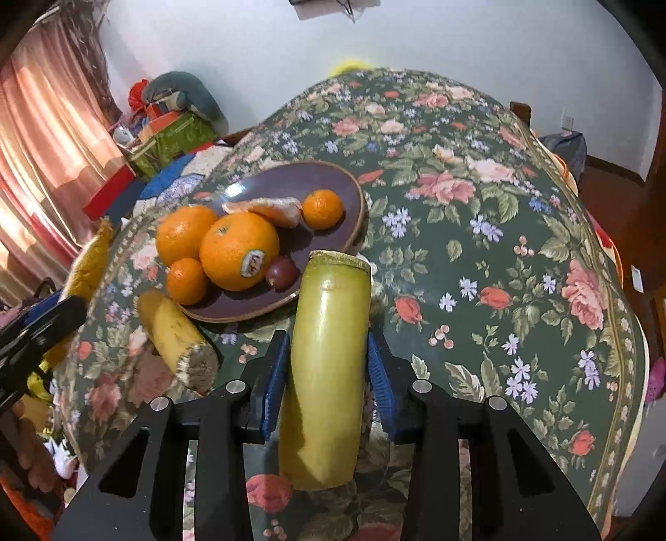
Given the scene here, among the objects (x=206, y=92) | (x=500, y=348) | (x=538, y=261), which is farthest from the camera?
(x=206, y=92)

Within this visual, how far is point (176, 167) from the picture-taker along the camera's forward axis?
0.885 meters

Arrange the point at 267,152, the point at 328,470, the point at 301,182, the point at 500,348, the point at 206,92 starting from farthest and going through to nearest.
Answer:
the point at 206,92
the point at 267,152
the point at 301,182
the point at 500,348
the point at 328,470

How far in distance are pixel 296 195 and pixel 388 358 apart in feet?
0.642

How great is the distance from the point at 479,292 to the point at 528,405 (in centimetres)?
8.2

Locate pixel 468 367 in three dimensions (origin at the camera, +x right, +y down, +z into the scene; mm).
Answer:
(79, 50, 120)

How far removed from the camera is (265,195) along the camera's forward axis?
26.4cm

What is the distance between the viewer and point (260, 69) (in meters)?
1.082

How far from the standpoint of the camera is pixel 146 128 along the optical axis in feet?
3.481

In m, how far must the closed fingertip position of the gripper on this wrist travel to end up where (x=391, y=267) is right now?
0.072

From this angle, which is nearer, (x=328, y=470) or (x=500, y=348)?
(x=328, y=470)

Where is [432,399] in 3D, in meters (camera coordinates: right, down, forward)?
(0.034, 0.039, 0.069)

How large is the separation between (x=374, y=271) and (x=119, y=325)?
10.44 inches

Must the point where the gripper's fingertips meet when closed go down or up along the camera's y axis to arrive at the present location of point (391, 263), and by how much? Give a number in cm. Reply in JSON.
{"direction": "up", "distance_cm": 4.5}

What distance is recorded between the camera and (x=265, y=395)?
7.4cm

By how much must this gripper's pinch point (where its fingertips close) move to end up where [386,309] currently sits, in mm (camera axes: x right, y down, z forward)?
(36, -16, 23)

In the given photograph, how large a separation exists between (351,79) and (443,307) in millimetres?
508

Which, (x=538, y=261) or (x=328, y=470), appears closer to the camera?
(x=328, y=470)

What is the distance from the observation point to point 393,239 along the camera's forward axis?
0.597ft

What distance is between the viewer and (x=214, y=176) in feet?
1.468

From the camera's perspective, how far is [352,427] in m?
0.095

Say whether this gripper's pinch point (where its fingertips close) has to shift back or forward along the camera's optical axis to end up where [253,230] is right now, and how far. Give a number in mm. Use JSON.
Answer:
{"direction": "forward", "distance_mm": 40}

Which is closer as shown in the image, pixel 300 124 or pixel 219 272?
pixel 219 272

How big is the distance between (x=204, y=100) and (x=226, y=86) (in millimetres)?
162

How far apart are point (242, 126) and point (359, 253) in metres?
1.697

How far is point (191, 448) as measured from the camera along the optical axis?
11.3 cm

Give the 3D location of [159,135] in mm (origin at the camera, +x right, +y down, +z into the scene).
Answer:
(-956, -810, 1095)
